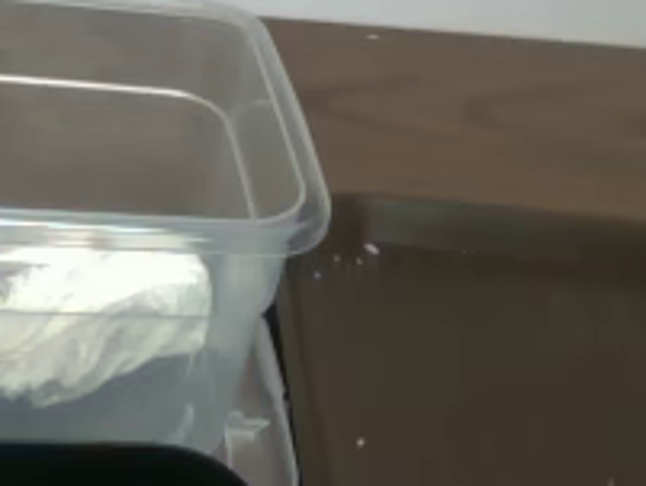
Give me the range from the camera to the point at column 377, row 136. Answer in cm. Approx. 52.4 centimeters
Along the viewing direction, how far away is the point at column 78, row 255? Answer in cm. Approx. 25.2 centimeters
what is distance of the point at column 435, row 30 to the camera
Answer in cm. Approx. 64.7 centimeters
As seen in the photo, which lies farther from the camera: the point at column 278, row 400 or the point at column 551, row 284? The point at column 551, row 284
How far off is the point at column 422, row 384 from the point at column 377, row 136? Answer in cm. Approx. 18.1 centimeters
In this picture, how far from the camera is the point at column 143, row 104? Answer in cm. Approx. 36.1 centimeters
